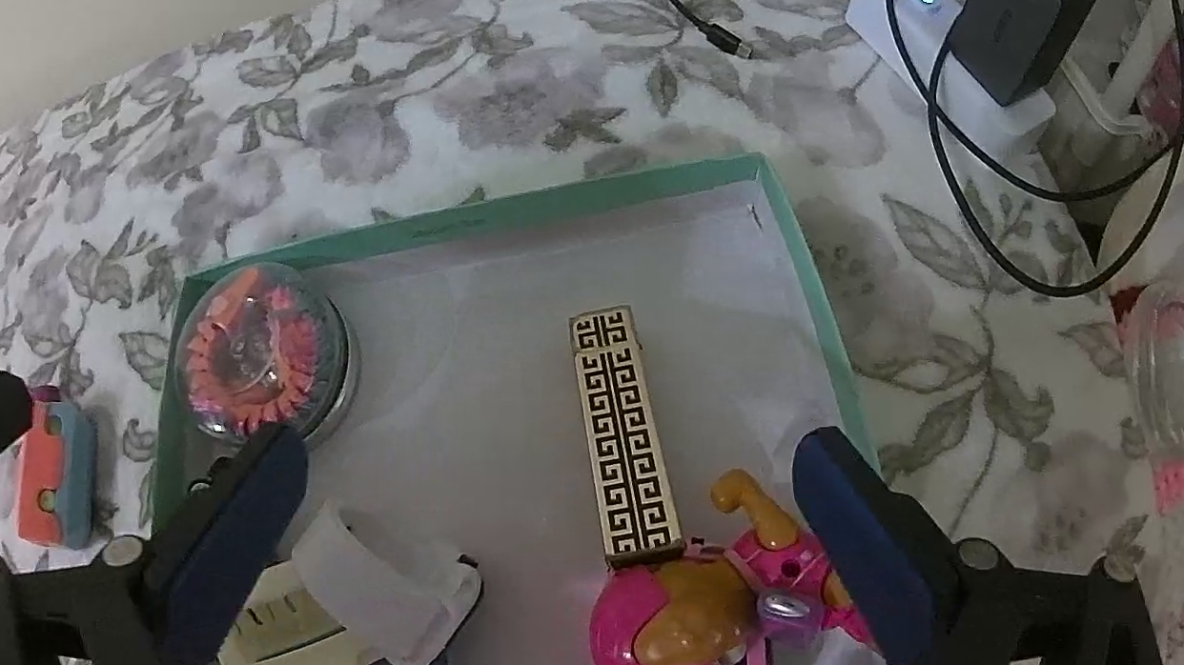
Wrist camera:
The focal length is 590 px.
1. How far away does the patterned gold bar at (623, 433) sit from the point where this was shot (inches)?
6.3
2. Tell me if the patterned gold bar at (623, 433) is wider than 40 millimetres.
no
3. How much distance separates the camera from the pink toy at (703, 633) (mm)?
109
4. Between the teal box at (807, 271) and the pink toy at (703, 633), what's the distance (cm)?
11.3
